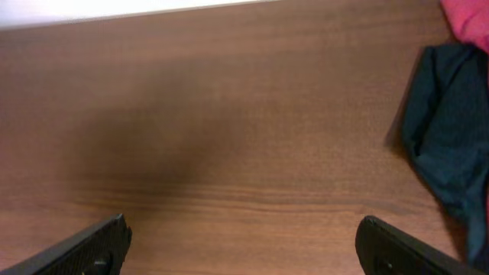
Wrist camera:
From the jaws, how far left or right is the cloth @ (445,123)? I need it in metres. Format: JSON Positive means right.
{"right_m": 0.246}
What is the remaining forward travel for the fingers to reach the cloth @ (445,123)? I need it in metres. Format: JSON
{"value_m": 0.208}
